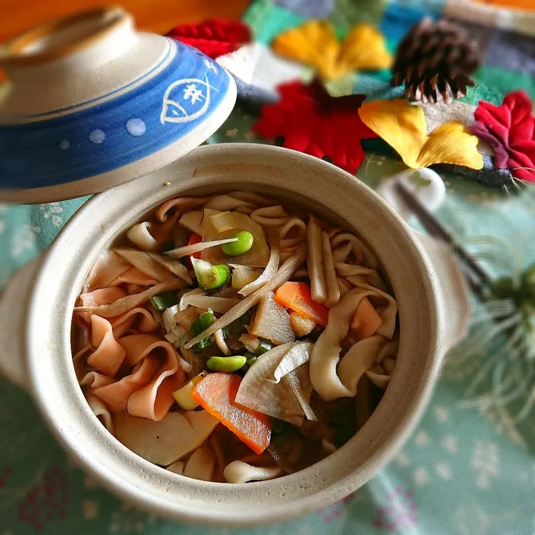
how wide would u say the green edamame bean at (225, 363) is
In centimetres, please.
approx. 0.7 cm
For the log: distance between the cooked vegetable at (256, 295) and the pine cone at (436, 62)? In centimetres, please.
approx. 16.7 cm
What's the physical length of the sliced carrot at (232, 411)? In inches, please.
approx. 1.6 in
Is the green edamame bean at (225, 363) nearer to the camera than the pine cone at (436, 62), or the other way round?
the green edamame bean
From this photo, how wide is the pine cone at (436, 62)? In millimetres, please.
approx. 50 mm
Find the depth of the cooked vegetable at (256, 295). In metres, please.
approx. 0.330 m
